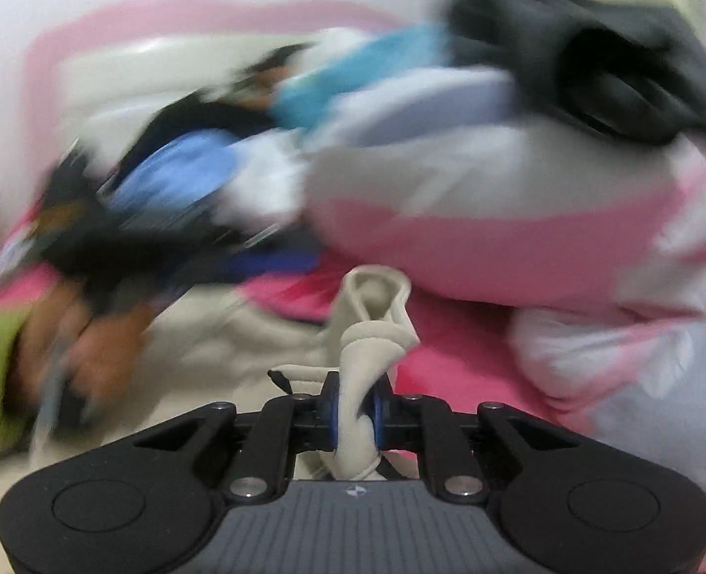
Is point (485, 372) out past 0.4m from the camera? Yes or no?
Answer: no
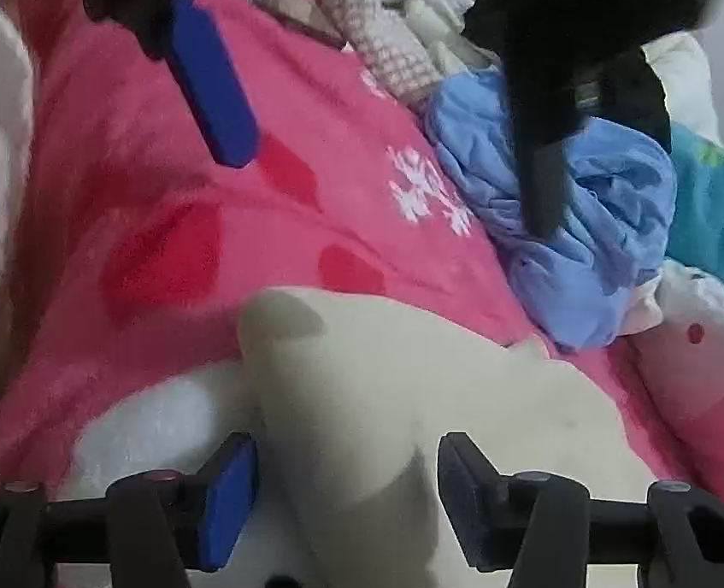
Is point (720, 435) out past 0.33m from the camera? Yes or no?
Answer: yes
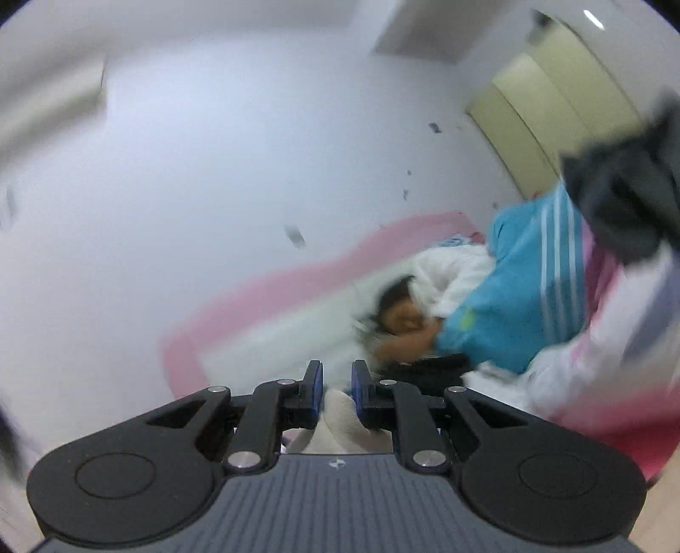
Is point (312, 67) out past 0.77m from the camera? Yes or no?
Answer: yes
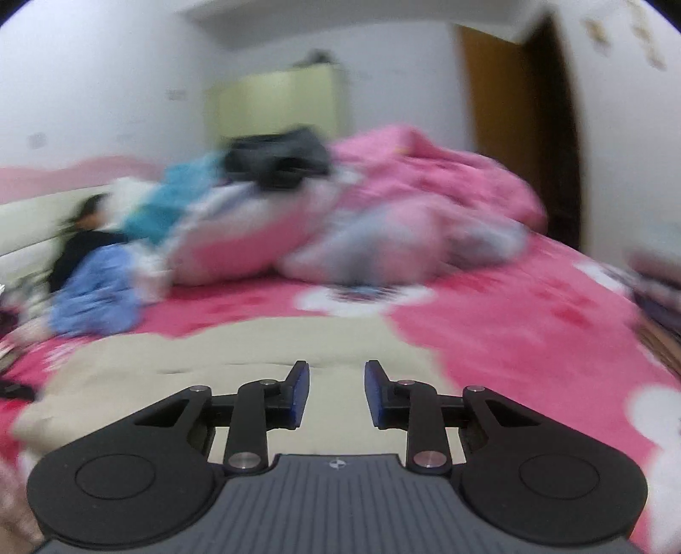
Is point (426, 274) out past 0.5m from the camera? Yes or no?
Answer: yes
